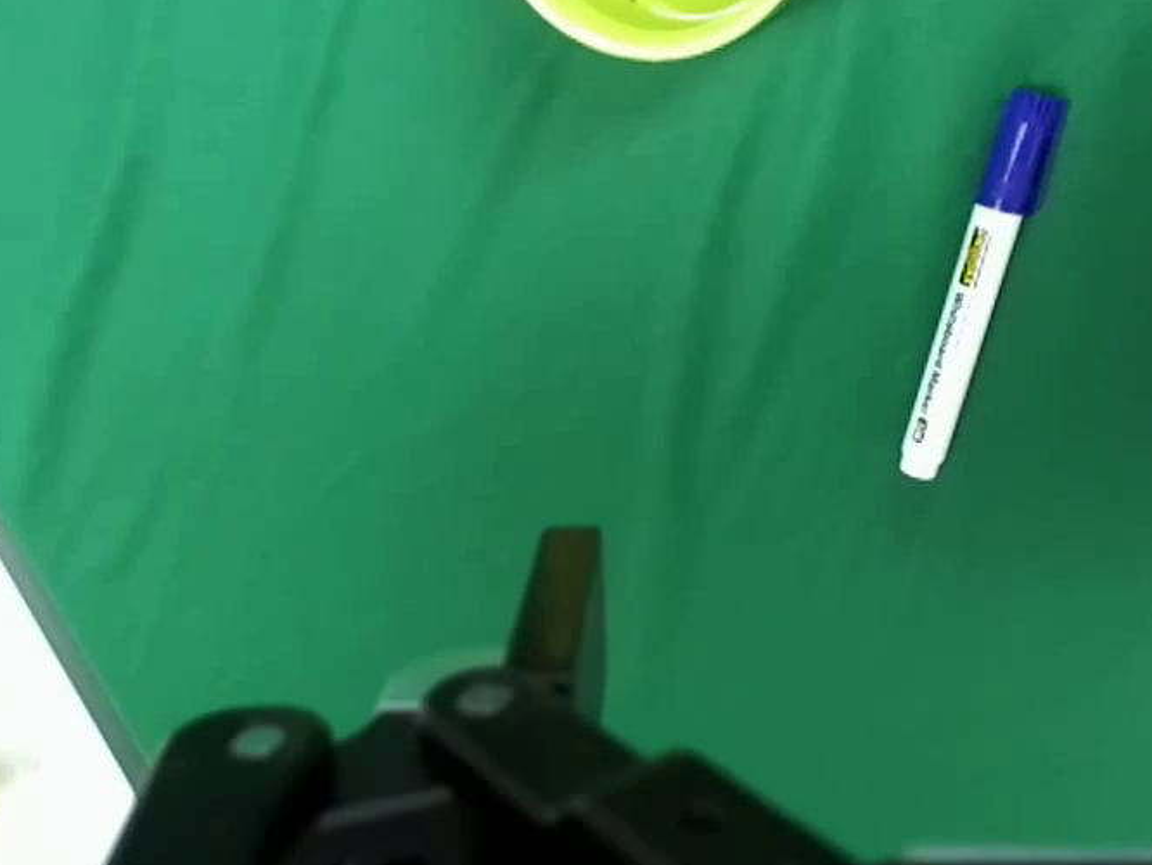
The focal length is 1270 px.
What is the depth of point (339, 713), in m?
0.51
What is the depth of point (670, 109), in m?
0.42
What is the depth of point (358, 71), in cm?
42.3
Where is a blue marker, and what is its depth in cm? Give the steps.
Location: (1033, 115)
Edge pixels: (912, 476), (1042, 94)
Size in the image = sqrt((1042 - 912)^2 + (476 - 94)^2) = 404 px
Actual size ≈ 13.1 cm
Depth = focal length * actual size / size in the image = 1270 * 13.1 / 404 = 41.2 cm
